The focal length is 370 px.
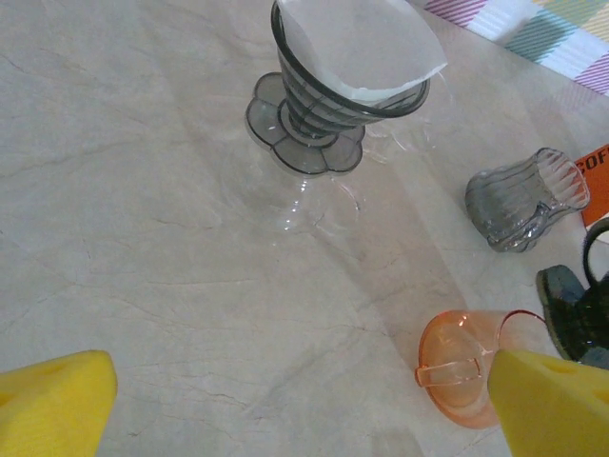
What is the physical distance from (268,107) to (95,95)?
0.18 m

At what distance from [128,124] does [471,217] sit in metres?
0.38

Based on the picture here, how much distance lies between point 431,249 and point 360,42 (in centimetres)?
26.7

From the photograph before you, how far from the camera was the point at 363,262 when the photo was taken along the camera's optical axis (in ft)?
1.21

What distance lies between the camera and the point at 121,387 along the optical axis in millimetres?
253

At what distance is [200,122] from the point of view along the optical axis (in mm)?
366

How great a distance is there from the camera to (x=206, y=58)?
402 millimetres

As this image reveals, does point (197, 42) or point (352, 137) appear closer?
point (352, 137)

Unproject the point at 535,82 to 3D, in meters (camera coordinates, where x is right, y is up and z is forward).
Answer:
(0.424, 0.264, 0.664)

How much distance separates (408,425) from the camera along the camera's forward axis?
1.039 ft

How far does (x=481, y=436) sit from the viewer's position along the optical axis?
0.34 m

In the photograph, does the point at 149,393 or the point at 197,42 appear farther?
the point at 197,42

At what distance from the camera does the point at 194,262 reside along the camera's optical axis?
307 millimetres

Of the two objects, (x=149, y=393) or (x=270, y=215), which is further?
(x=270, y=215)

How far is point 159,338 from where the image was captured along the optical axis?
27.4 centimetres

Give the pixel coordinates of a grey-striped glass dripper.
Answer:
(324, 106)

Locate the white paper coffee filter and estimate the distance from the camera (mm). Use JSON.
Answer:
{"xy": [357, 43], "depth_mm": 199}

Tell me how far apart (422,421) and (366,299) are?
0.375 ft

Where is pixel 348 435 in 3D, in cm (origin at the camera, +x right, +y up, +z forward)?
(4.0, -16.4, 29.5)

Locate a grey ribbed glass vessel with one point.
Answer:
(523, 195)
